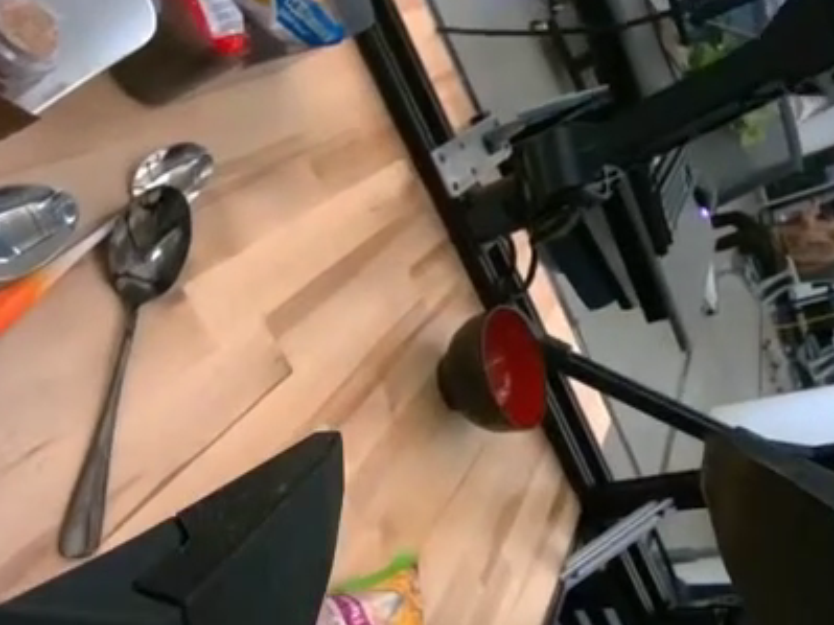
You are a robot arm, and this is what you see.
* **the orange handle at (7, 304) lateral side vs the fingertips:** left
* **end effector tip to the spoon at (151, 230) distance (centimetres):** 33.2
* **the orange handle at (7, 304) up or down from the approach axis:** down
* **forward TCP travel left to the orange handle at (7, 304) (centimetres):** 20.7
